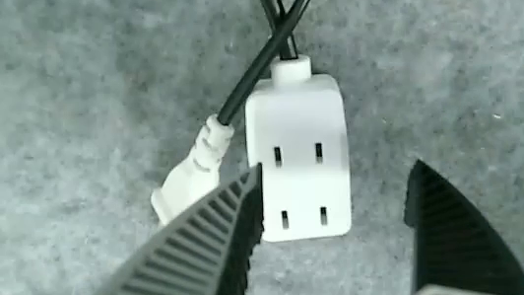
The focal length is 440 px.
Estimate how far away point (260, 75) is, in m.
0.134
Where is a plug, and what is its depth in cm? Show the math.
Position in the image: (296, 135)
Opposite edges: (290, 60), (305, 238)
Apparent span = sqrt((305 - 290)^2 + (238 - 60)^2) = 179 px
Physical span: about 5.8 cm
Depth = focal length * physical span / apparent span = 440 * 5.8 / 179 = 14.3 cm
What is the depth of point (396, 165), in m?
0.165
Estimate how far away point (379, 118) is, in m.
0.157
